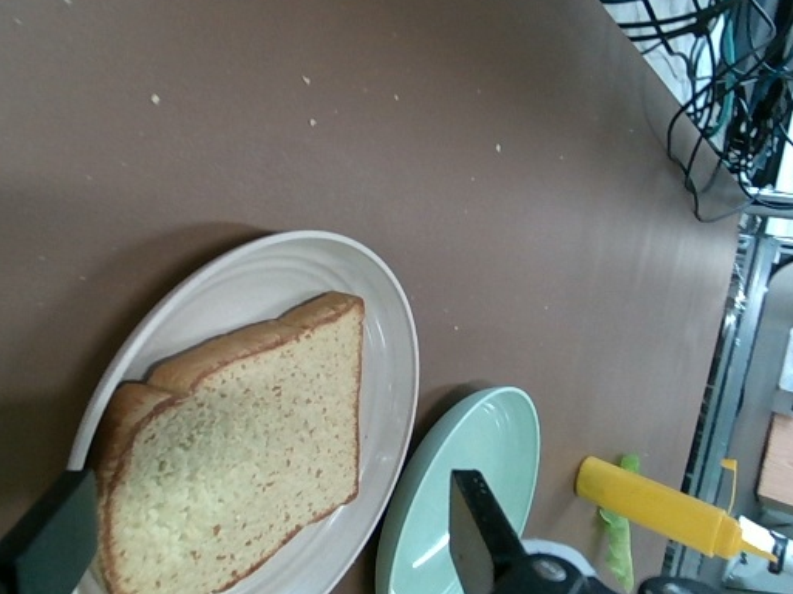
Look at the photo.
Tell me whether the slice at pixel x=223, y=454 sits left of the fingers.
Yep
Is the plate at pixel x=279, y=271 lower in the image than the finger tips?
Nope
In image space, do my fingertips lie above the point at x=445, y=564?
Yep
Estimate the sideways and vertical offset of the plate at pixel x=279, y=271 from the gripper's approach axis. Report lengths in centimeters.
0.5 cm left, then 4.6 cm up
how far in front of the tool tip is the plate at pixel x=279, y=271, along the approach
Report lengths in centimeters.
10.6 cm
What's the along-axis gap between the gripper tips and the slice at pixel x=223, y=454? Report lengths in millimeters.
81 mm
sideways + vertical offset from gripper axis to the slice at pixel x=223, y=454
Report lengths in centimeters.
2.7 cm left, then 2.7 cm down
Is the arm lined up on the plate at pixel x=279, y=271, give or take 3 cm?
Nope
